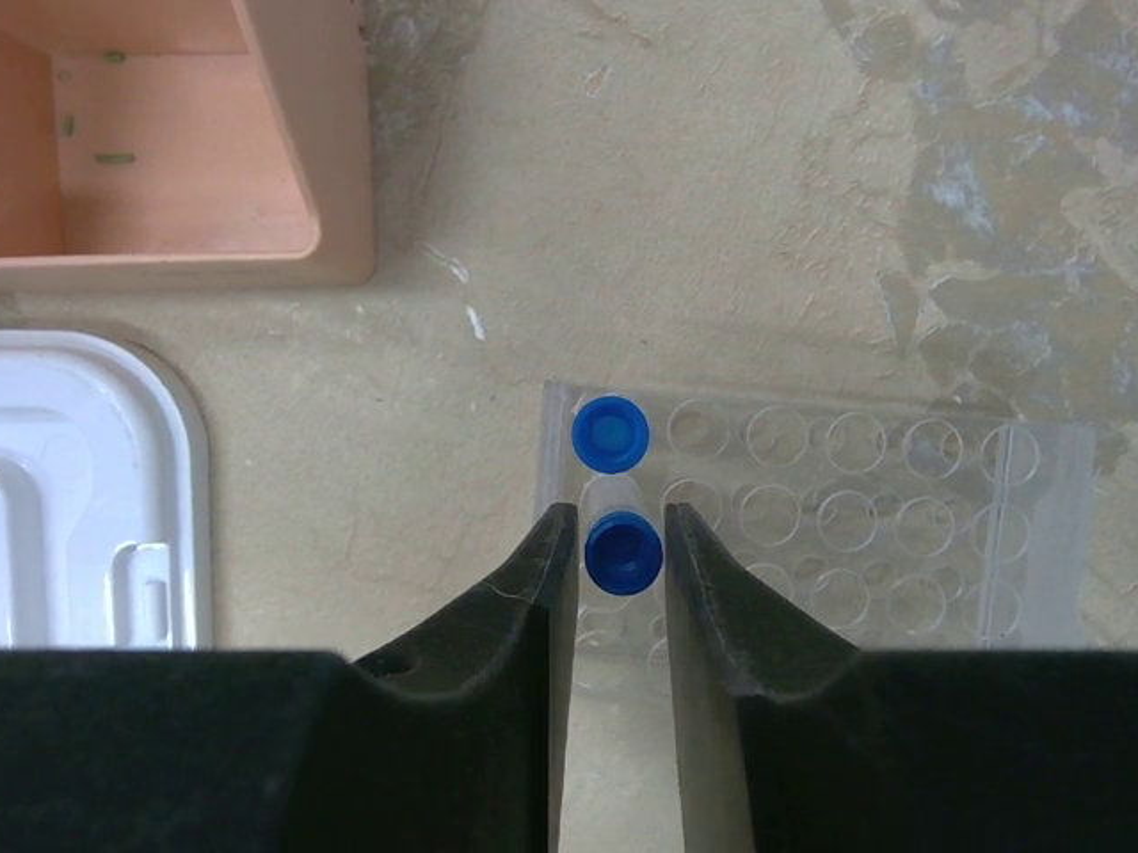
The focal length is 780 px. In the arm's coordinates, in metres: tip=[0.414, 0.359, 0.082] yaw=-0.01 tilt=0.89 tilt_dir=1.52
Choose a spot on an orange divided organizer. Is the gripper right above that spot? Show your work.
Orange divided organizer: pixel (114, 143)
Where the gripper would land: (621, 517)
Offset right in the picture ≈ -0.132 m
Offset up in the picture ≈ 0.094 m
Picture right, in the arm's axes = (cos(yaw), sin(yaw)) = (cos(-0.01), sin(-0.01)) = (1.000, -0.010)
Picture up, in the arm's axes = (-sin(yaw), cos(yaw)) = (0.010, 1.000)
Move = offset right * picture right + offset up * picture up = -0.132 * (1.000, -0.010) + 0.094 * (0.010, 1.000) = (-0.131, 0.095) m
New position = tip + move = (0.414, 0.359) + (-0.131, 0.095) = (0.283, 0.454) m
Length of the move = sqrt((-0.131)^2 + 0.095^2) = 0.162 m
Lined up (within 0.02 m)? 0.162 >= 0.02, so no
